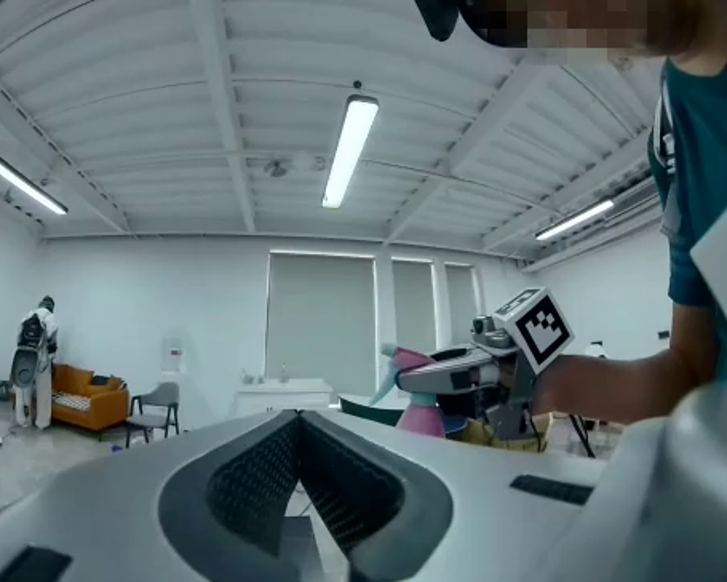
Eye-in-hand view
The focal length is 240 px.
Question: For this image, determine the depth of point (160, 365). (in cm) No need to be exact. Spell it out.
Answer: two hundred twenty-two centimetres

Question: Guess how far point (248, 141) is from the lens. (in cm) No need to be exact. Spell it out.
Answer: one hundred seventy-four centimetres

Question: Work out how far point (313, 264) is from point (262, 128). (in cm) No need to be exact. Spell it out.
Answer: two hundred eight centimetres

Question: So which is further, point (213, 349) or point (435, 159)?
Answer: point (213, 349)

